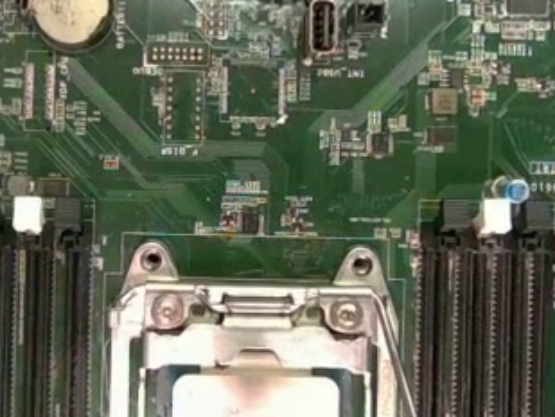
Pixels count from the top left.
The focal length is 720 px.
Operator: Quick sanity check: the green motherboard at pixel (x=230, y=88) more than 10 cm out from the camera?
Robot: yes
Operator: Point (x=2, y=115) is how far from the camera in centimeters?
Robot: 18.3 cm
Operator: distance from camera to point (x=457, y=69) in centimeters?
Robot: 19.6 cm
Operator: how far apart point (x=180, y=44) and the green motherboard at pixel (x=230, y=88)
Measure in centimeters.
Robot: 1.8 cm
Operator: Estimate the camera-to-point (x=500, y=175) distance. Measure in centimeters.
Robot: 19.8 cm
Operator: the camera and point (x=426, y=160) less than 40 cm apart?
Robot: yes
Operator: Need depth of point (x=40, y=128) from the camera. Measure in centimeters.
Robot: 18.4 cm
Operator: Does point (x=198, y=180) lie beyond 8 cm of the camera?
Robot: yes
